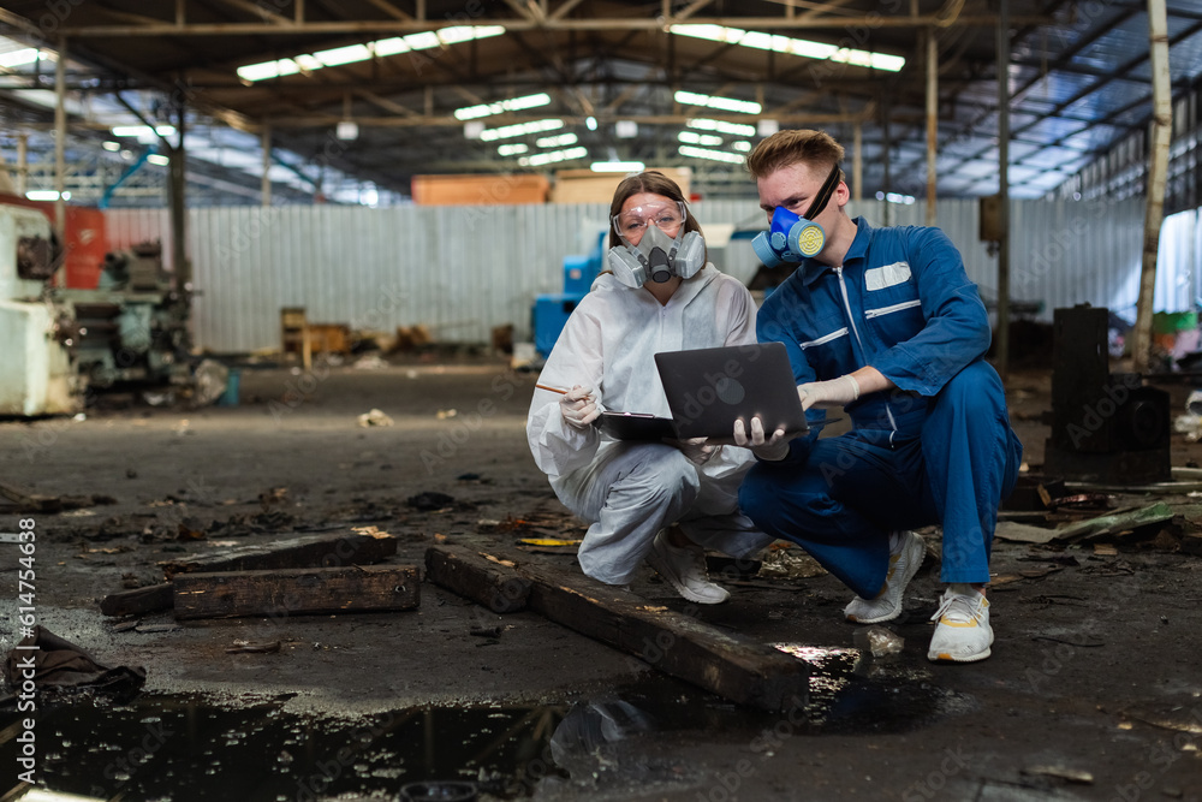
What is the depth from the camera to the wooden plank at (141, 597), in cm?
329.3
